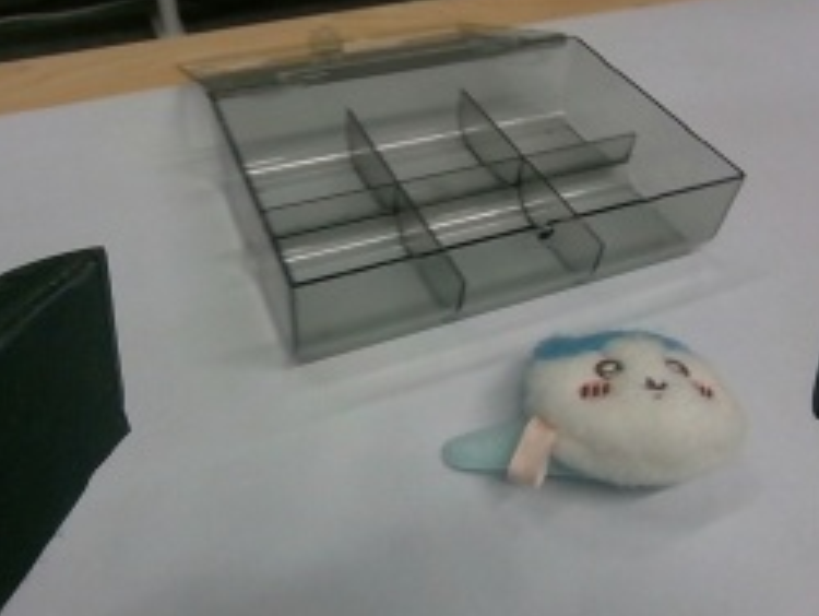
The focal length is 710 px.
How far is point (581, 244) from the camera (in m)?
0.26
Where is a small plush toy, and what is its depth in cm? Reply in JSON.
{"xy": [633, 421], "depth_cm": 20.4}
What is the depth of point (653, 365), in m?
0.22
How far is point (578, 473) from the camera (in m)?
0.21
